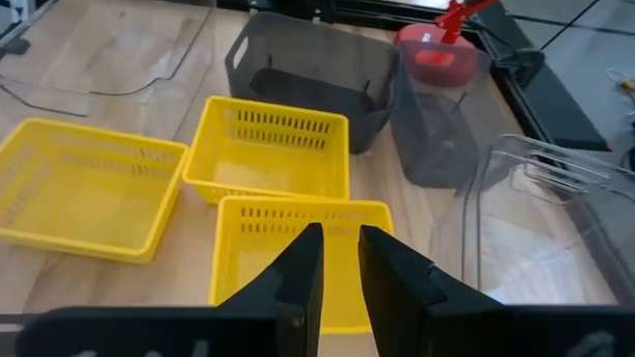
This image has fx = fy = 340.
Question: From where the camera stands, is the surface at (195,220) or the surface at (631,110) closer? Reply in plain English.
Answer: Pretty sure it's the surface at (195,220).

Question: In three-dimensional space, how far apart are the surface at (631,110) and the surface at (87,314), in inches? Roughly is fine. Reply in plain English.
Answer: About 116in apart.

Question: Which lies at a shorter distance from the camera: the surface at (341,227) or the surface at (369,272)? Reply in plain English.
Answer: That would be the surface at (369,272).

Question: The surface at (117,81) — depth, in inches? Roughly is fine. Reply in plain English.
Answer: Around 17in.

